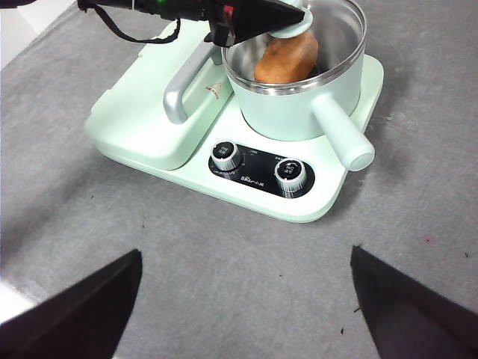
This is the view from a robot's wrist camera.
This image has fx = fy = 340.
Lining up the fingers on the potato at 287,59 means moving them 4.7 cm right and 6.0 cm up.
